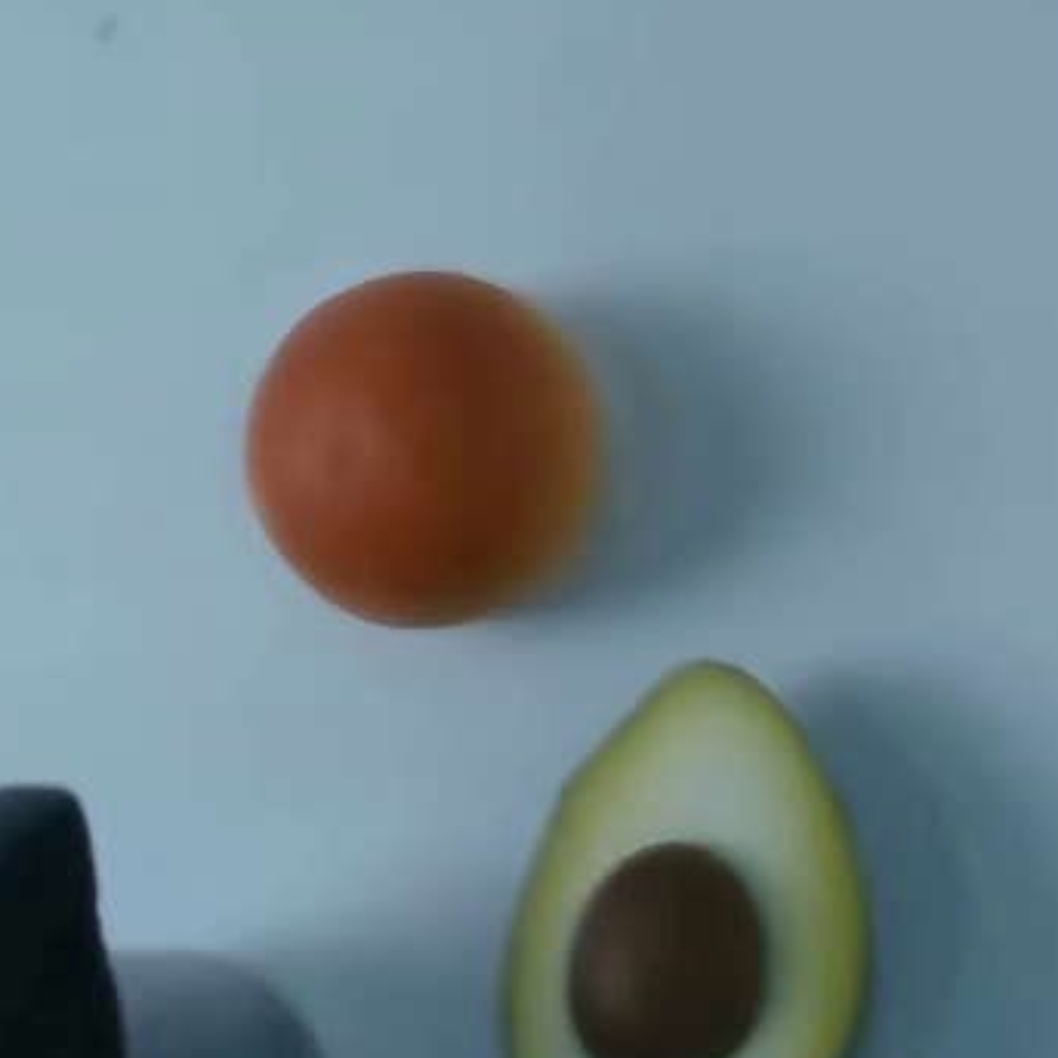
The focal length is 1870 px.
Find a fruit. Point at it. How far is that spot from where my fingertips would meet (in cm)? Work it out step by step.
Where the fingertips would meet: at (804, 829), depth ~ 12.0 cm
Fruit: at (686, 957), depth ~ 31.5 cm
Ahead = object depth - fingertip depth = 31.5 - 12.0 = 19.5 cm
Right of the fingertips ~ -1.6 cm
Down from the fingertips ~ 6.9 cm
Total distance = sqrt(ahead**2 + right**2 + down**2) = sqrt(19.5**2 + (-1.6)**2 + 6.9**2) = 20.7 cm
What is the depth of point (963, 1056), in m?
0.353
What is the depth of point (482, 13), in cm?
41.8
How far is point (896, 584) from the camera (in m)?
0.378
